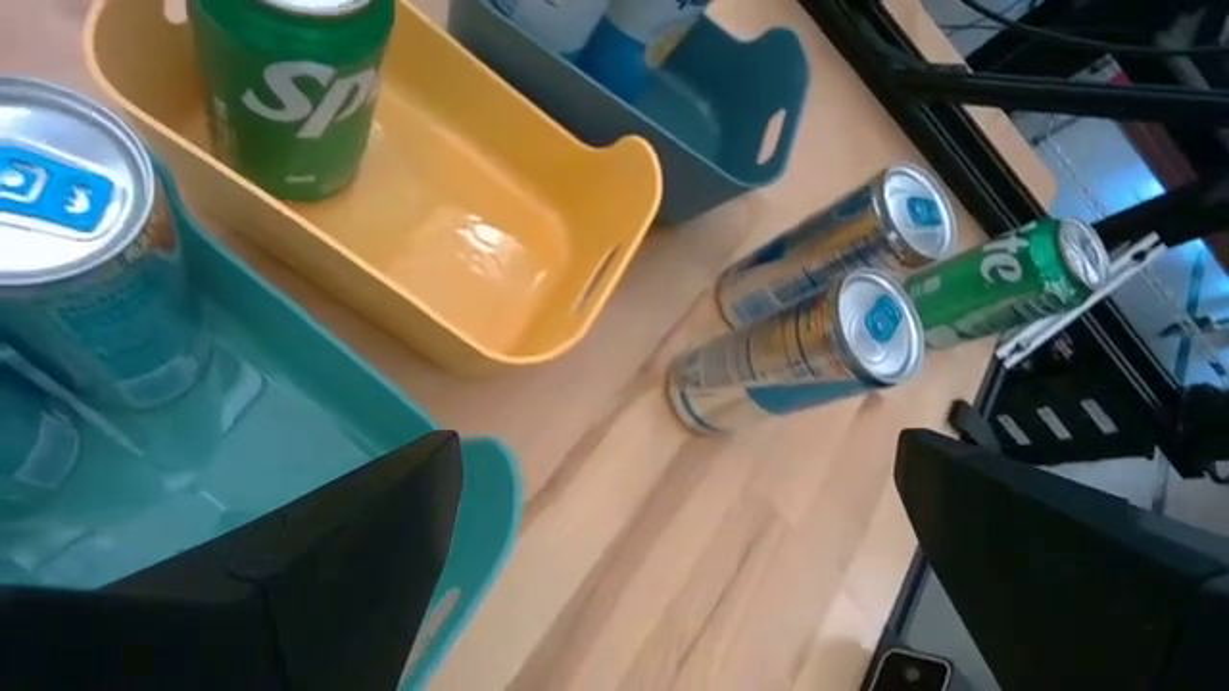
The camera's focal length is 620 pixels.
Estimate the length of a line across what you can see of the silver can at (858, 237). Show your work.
True span ≈ 14.2 cm
Endpoints: (718, 300), (946, 199)
Span in pixels = √((946 - 718)² + (300 - 199)²) = 249 px
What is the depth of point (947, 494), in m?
0.09
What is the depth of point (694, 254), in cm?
41.7
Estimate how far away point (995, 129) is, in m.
0.66
